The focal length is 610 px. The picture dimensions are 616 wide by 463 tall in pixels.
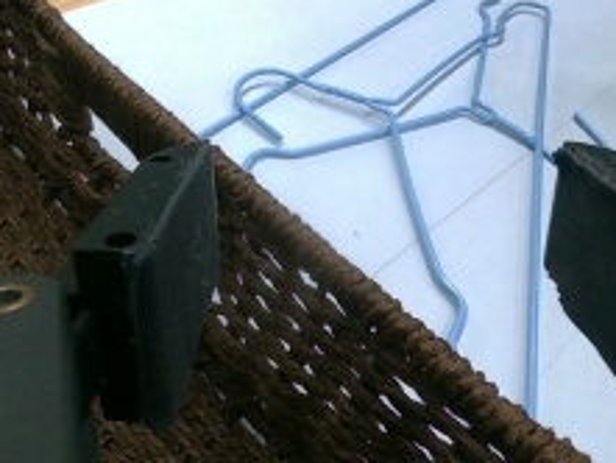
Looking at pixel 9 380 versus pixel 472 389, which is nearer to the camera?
pixel 9 380

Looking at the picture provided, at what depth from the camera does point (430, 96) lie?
1.354 feet

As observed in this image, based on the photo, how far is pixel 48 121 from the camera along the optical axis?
275 millimetres

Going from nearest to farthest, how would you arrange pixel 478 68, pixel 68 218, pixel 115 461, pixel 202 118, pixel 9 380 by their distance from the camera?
pixel 9 380 < pixel 115 461 < pixel 68 218 < pixel 202 118 < pixel 478 68

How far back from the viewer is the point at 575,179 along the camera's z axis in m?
0.10

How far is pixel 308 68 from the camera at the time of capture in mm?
421

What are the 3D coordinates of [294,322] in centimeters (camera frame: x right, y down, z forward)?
(-0.4, 2.8, 18.8)

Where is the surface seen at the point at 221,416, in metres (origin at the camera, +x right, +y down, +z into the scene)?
(-0.035, 0.075, 0.246)

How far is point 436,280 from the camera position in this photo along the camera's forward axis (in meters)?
0.31

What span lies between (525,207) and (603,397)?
12.1cm

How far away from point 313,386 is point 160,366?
111mm

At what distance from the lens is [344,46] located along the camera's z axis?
1.453ft

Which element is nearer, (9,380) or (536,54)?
(9,380)

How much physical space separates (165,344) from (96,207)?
0.662 ft

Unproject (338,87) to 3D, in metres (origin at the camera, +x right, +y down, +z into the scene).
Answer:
(0.021, -0.094, 0.399)

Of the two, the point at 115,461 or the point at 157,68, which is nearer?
the point at 115,461

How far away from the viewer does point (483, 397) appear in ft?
0.44

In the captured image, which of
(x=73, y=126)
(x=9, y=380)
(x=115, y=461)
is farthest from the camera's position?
(x=73, y=126)

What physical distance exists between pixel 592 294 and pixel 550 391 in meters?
0.20

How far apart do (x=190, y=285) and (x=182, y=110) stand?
0.976ft

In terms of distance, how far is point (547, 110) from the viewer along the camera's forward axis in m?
0.42

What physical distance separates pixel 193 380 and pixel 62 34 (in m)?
0.14

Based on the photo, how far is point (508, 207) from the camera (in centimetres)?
34.8
